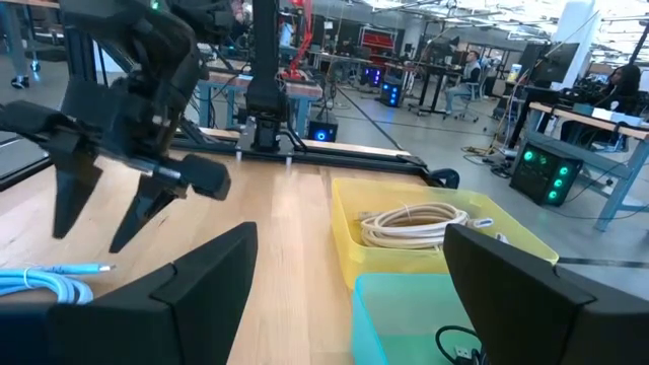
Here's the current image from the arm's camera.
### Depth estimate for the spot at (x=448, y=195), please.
20.6in.

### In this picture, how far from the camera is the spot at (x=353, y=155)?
31.2in.

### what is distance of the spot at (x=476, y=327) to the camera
3.5in.

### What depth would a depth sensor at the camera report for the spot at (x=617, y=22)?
132.0in.

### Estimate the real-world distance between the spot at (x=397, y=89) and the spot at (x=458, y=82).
36.6in.

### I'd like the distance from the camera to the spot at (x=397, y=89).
188.3in.

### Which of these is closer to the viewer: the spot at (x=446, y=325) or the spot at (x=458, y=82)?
The spot at (x=446, y=325).

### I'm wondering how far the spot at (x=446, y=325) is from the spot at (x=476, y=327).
10.9in.

